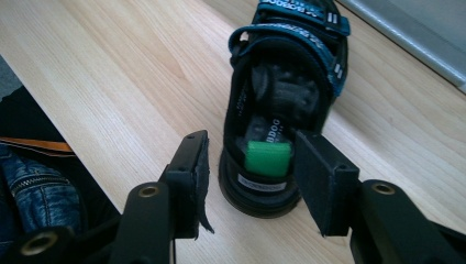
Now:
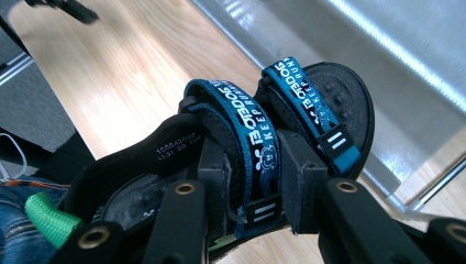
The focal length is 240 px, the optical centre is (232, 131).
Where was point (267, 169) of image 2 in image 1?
moved
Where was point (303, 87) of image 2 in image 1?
moved
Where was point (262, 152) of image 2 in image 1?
moved
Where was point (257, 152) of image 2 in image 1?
moved
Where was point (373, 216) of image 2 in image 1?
on the gripper
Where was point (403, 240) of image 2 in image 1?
on the gripper
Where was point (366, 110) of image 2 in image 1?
moved
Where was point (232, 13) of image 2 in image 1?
out of view
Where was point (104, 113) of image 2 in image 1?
[38, 24]
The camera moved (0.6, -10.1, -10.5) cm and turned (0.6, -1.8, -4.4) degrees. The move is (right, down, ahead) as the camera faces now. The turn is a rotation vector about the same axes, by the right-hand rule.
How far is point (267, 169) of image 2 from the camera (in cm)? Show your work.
Match in image 1: it moved, so can't triangulate
Estimated depth ≈ 8.5 cm
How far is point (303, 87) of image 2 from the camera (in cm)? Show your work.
Match in image 1: it moved, so can't triangulate
Estimated depth ≈ 10.6 cm
